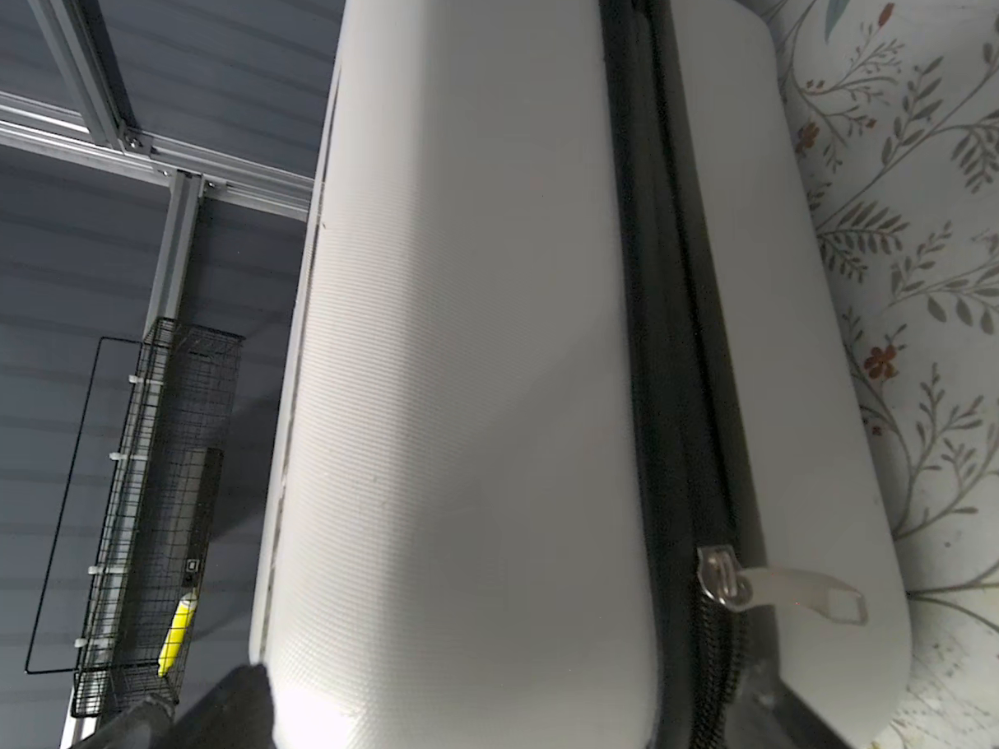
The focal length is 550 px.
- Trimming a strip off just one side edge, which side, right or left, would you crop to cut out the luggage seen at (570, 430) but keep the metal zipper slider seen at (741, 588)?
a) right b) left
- b
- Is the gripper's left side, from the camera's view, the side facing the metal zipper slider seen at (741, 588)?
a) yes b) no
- b
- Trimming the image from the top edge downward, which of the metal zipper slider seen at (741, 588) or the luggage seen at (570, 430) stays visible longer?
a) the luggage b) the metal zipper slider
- b
